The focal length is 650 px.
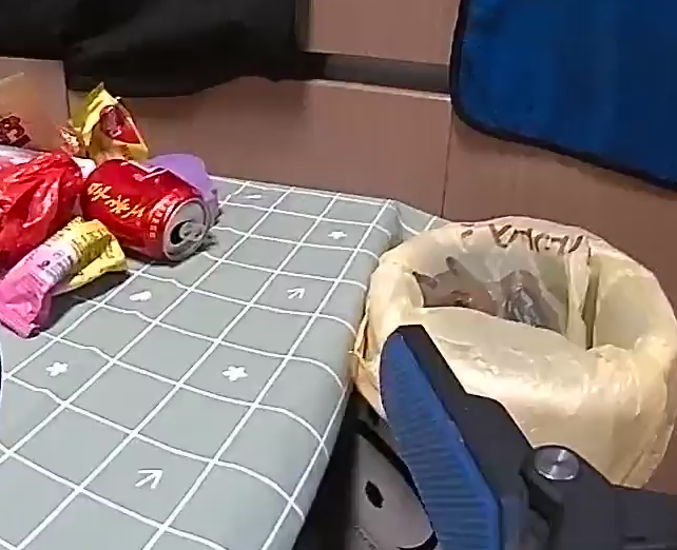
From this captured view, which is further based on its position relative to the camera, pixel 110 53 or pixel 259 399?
pixel 110 53

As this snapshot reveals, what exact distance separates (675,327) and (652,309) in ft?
0.09

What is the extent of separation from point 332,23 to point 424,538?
1.427ft

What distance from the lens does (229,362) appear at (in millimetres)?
395

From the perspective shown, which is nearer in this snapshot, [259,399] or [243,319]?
[259,399]

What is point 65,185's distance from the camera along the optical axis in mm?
451

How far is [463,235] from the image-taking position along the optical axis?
1.699ft

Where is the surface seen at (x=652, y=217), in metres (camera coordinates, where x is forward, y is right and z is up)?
(0.550, 0.293, 0.040)

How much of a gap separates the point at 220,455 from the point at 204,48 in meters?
0.40

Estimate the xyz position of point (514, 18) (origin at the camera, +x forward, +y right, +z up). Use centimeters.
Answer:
(49.9, 15.5, 20.4)

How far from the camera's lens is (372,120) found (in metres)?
0.59

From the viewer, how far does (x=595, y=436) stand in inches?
13.60

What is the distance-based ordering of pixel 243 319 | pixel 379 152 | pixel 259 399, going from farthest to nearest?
pixel 379 152 → pixel 243 319 → pixel 259 399

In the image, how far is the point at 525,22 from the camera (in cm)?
49.9

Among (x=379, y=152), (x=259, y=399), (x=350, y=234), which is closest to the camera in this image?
(x=259, y=399)

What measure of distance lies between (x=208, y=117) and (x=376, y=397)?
379 mm

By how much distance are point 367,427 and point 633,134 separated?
330 millimetres

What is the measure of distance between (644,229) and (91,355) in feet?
1.57

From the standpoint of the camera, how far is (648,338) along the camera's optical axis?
0.41 metres

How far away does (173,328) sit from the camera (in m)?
0.42

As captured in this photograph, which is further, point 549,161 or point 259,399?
point 549,161

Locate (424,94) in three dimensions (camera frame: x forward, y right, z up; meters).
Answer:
(0.566, 0.081, 0.158)

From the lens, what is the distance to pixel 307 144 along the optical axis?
62.2 cm
